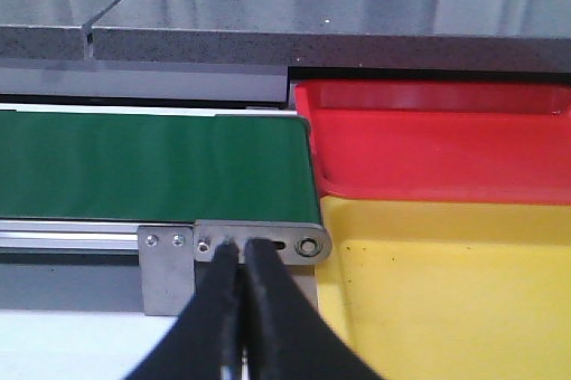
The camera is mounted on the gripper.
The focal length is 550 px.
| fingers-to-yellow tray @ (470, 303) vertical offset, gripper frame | 0.158 m down |
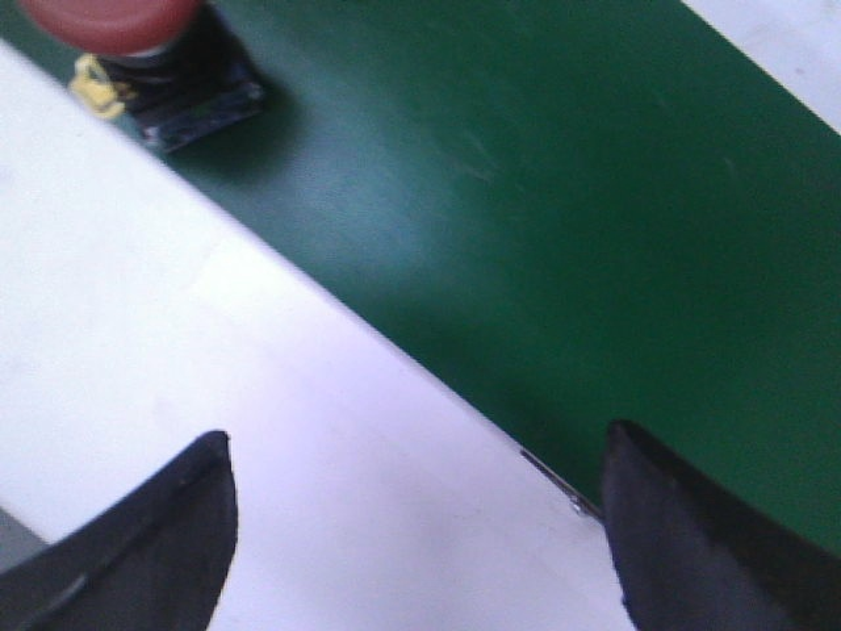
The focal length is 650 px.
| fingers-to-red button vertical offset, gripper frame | 0.075 m up |
